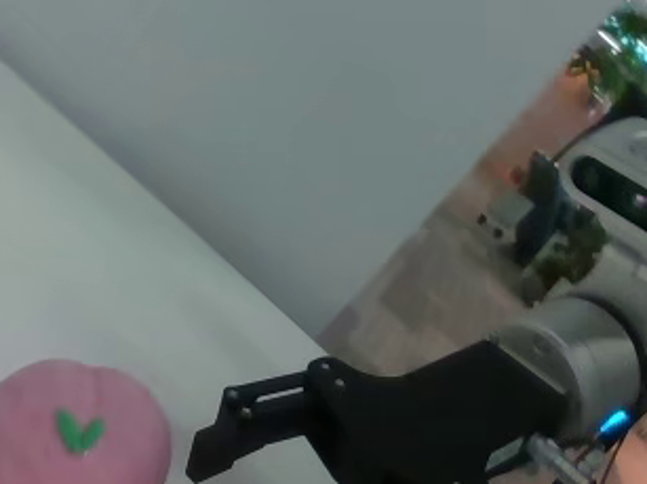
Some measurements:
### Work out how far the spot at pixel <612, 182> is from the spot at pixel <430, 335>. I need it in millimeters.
2767 mm

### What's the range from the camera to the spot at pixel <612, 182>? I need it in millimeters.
513 mm

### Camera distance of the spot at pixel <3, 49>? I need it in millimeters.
811 mm

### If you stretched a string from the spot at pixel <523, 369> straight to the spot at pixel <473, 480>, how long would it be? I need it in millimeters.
70 mm

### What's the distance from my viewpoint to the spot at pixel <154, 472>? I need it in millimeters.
389 mm

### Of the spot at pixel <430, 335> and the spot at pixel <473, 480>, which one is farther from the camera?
the spot at pixel <430, 335>

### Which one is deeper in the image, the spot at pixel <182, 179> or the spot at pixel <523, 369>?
the spot at pixel <182, 179>

